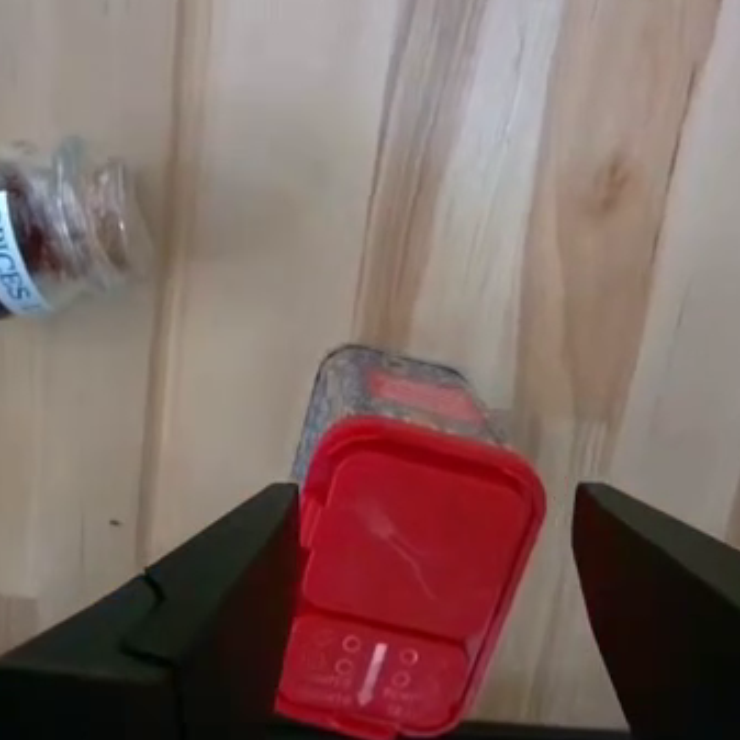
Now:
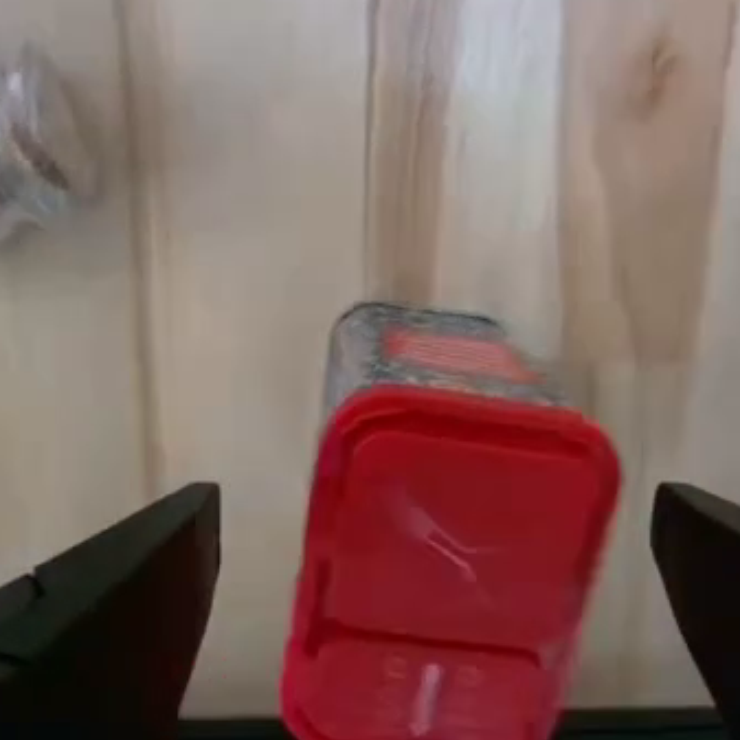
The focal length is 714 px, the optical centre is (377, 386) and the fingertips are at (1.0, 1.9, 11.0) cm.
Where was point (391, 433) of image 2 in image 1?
[369, 455]
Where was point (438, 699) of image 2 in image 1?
[381, 674]
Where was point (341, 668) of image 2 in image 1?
[307, 640]
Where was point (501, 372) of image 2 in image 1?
[461, 415]
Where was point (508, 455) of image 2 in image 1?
[458, 481]
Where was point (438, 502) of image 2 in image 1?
[399, 512]
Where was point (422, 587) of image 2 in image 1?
[379, 579]
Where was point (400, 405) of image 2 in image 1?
[378, 433]
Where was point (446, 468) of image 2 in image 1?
[409, 486]
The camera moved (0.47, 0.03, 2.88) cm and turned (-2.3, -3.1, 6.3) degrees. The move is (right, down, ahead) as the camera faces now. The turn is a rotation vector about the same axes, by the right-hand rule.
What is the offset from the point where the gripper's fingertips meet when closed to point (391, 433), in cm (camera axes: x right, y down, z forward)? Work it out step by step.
In image 1: (369, 455)
Lens distortion: small
With the camera's turn undone = (369, 455) rotated by (2.3, 3.1, -6.3) degrees = (414, 425)
Parallax in x = 414 - 391 = 23 px
Pixels from centre = 414 - 377 = 37 px
Depth = (focal length · move right - pixels from centre · move ahead) / parallax = (714 · 0.47 - 37 · 2.88) / 23 = (335.58 - 106.56) / 23 = 229.02 / 23 = 10.0 cm
Right of the camera = (x - centre x) · depth / focal length = (391 - 377) · 10.0 / 714 = 0.2 cm
Down from the camera = (y - centre y) · depth / focal length = (433 - 386) · 10.0 / 714 = 0.7 cm
From the fingertips = (right, down, depth) - fingertips = (0.2, 0.7, 10.0) - (1.0, 1.9, 11.0) = (-0.8, -1.2, -1.0) cm
If I closed now, would that point be between the fingertips? maybe
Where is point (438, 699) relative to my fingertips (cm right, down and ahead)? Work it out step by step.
In image 1: (381, 674)
Lens distortion: small
With the camera's turn undone = (381, 674) rotated by (2.3, 3.1, -6.3) degrees = (449, 638)
Parallax in y = 638 - 699 = -61 px
Pixels from centre = 638 - 386 = 252 px
Depth = (focal length · move down - pixels from centre · move ahead) / parallax = (714 · 0.03 - 252 · 2.88) / (-61) = (21.42 - 725.76) / (-61) = -704.34 / (-61) = 11.5 cm
Right of the camera = (x - centre x) · depth / focal length = (438 - 377) · 11.5 / 714 = 1.0 cm
Down from the camera = (y - centre y) · depth / focal length = (699 - 386) · 11.5 / 714 = 5.0 cm
From the fingertips = (right, down, depth) - fingertips = (1.0, 5.0, 11.5) - (1.0, 1.9, 11.0) = (0.0, 3.1, 0.5) cm
If I closed now, would that point be between the fingertips? no
